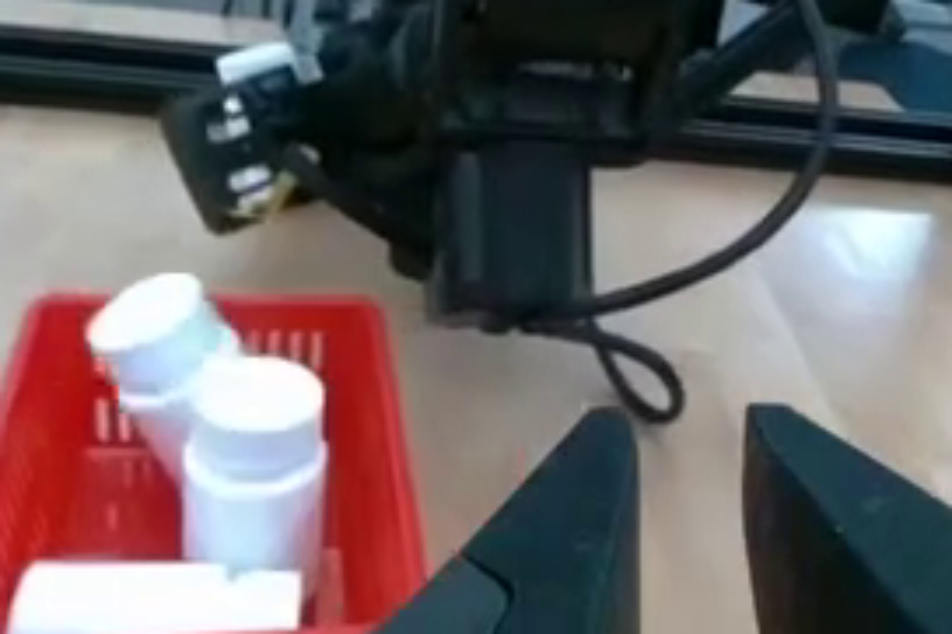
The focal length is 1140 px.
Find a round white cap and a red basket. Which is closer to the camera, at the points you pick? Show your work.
Round white cap: pixel (260, 394), depth ≈ 31.7 cm
Red basket: pixel (71, 495), depth ≈ 36.0 cm
Depths: 31.7 < 36.0
Answer: round white cap
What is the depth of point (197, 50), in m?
0.685
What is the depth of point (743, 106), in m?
0.727
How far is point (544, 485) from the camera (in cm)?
8.7
